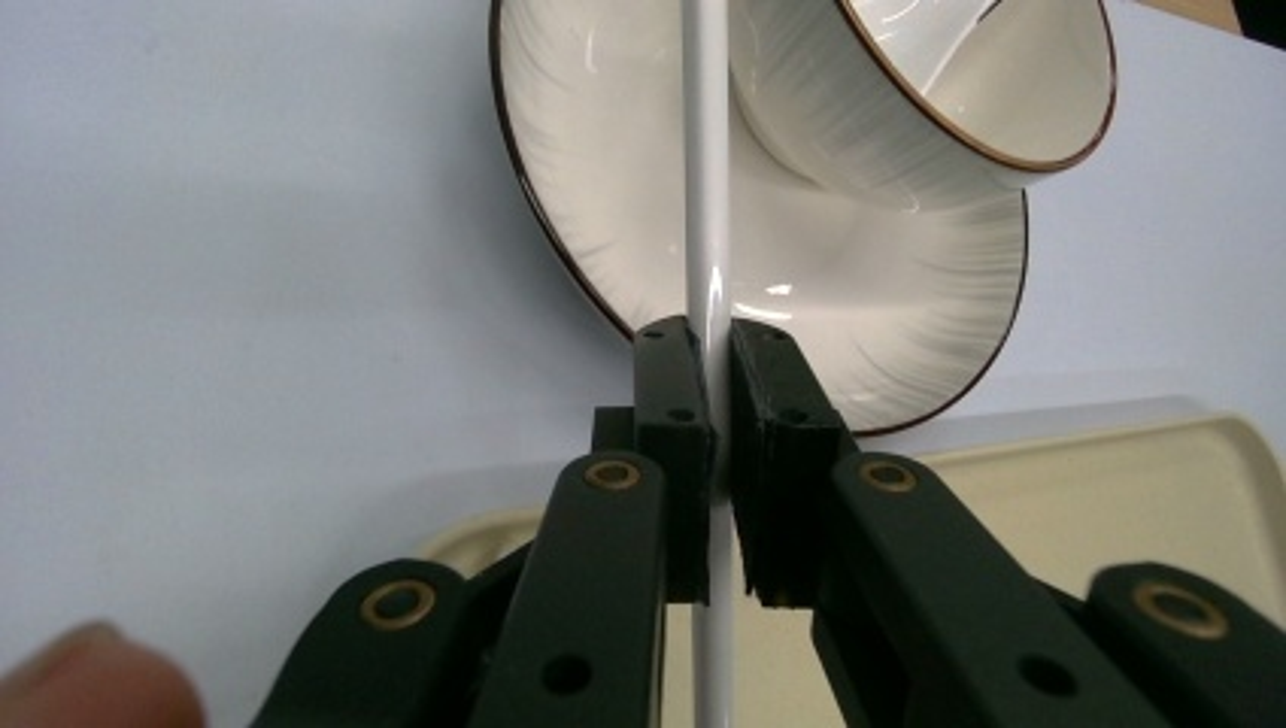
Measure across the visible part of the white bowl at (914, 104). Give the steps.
Actual span ≈ 9.9 cm
Edges: (744, 104), (1111, 104)
Span in the image = 1111 - 744 = 367 px
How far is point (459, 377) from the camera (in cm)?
16.1
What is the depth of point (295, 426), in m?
0.14
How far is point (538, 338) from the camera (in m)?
0.17
